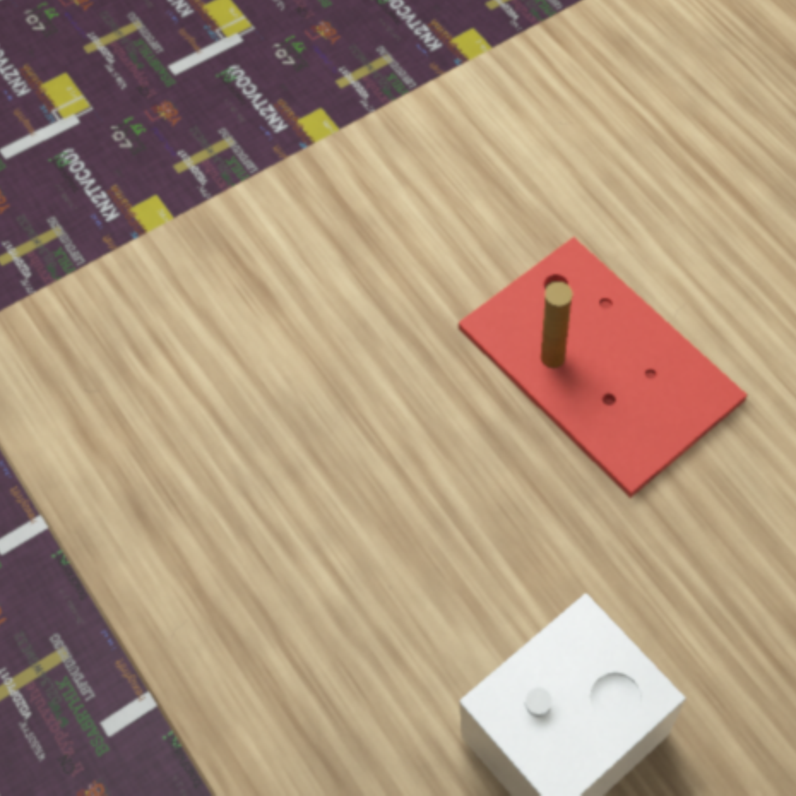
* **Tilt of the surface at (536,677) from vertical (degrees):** 90
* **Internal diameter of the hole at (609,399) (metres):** 0.008
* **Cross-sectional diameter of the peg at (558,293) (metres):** 0.015
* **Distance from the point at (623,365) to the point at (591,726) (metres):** 0.238
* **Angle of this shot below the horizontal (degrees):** 62
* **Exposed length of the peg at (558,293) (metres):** 0.070
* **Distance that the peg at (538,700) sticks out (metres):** 0.006
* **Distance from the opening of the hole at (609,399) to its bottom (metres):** 0.007
